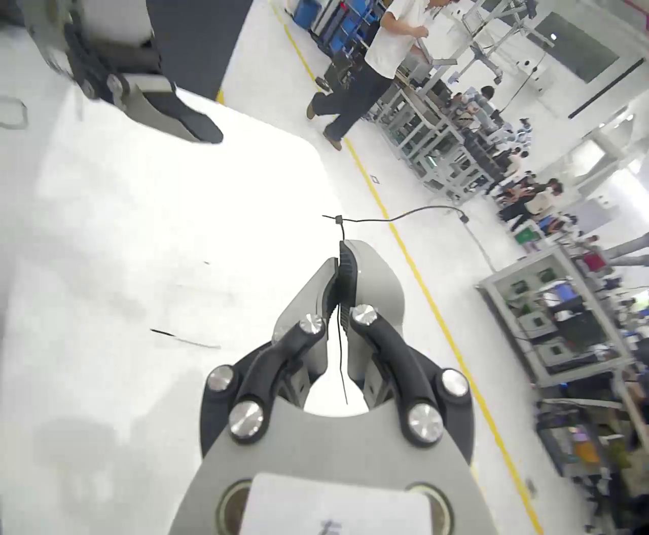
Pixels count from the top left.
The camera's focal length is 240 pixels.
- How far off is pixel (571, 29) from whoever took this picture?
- about 404.4 cm
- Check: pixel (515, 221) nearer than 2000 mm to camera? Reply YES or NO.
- NO
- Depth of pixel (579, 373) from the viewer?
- about 213.0 cm
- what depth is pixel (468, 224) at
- about 408.9 cm
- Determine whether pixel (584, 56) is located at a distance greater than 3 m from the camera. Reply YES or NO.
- YES
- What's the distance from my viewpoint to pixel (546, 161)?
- about 492.6 cm
